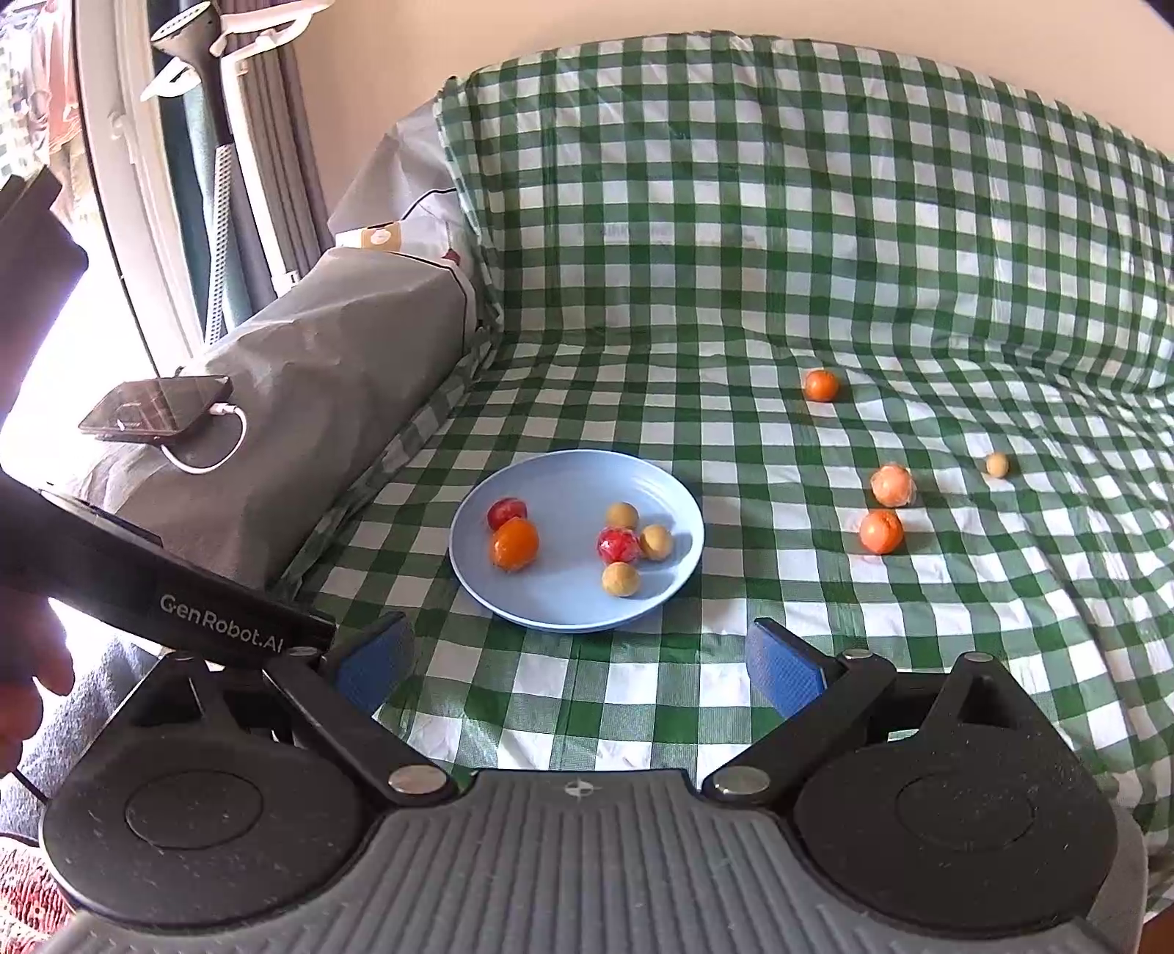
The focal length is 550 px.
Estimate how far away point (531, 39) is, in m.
0.672
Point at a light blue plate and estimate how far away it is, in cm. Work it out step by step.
Location: (558, 610)
Endpoints: (448, 541), (704, 541)
Size in the image = 704 - 448 = 256 px
True size ~ 19.6 cm
Distance = focal length * true size / size in the image = 550 * 19.6 / 256 = 42.1 cm
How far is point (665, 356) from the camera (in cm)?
66.9
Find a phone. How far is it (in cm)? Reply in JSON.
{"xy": [155, 406], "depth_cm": 34.2}
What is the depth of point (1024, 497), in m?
0.425
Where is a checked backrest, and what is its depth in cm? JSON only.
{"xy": [806, 184], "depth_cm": 57.6}
